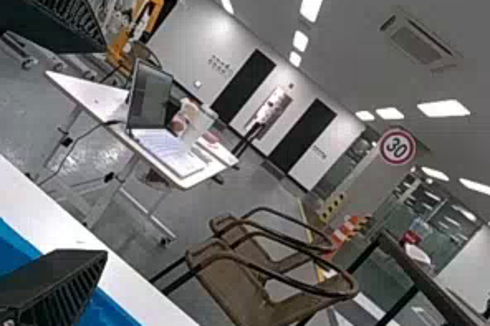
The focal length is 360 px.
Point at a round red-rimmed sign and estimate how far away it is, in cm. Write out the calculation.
Position in the image: (398, 144)
Opposite edges: (379, 147), (414, 147)
Span in pixels = 414 - 379 = 35 px
True span ≈ 44.6 cm
Distance = focal length × true span / span in pixels = 360 × 44.6 / 35 = 458.7 cm
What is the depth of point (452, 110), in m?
4.761
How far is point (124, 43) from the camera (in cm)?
644.9
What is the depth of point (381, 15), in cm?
403.6
